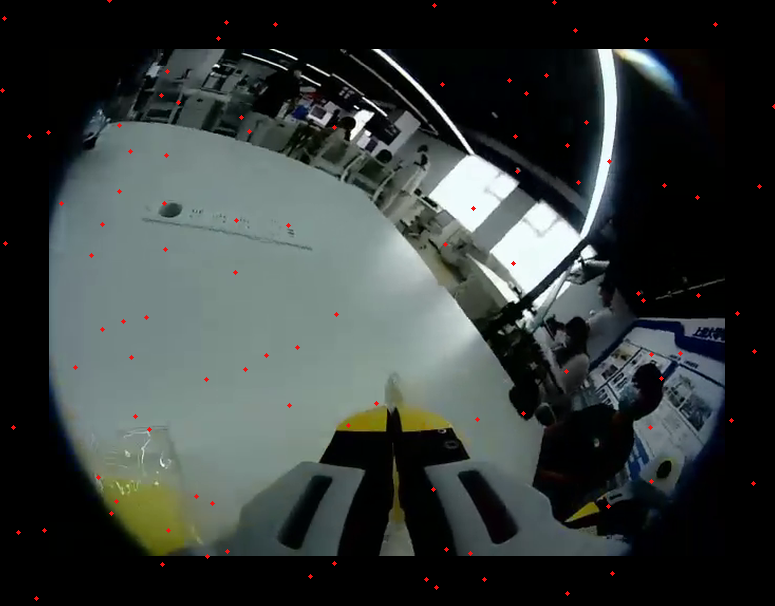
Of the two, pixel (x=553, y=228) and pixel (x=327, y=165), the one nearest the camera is pixel (x=327, y=165).
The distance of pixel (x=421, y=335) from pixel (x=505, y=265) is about 4.6 m.
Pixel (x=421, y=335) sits 0.4 m from the camera.
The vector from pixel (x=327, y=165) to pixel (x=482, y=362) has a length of 2.4 m.
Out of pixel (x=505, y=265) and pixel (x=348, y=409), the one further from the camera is pixel (x=505, y=265).
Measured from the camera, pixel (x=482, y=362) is 0.5 m away.
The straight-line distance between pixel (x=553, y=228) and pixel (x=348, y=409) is 5.1 m.
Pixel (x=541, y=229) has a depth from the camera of 3.8 m.
